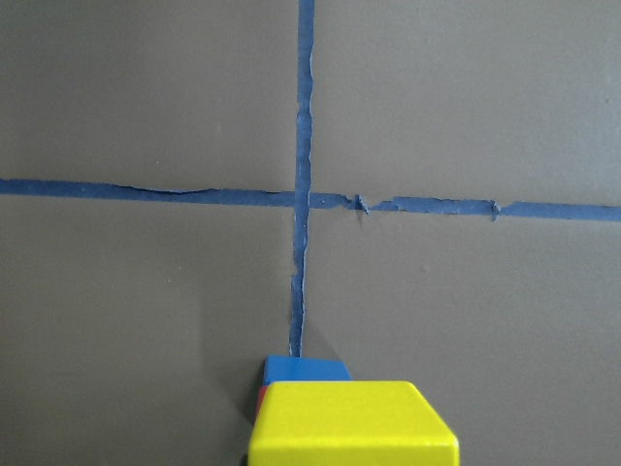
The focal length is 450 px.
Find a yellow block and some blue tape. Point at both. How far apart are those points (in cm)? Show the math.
Yellow block: at (311, 422), depth ≈ 12.3 cm
Blue tape: at (303, 123), depth ≈ 28.7 cm
Difference in the image plane ≈ 12.2 cm
Depth difference = 28.7 − 12.3 = 16.4 cm
Total distance = √(difference in the image plane² + depth difference²) = √(12.2² + 16.4²) = 20.4 cm
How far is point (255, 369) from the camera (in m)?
0.285
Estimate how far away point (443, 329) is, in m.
0.292
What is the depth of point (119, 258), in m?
0.279
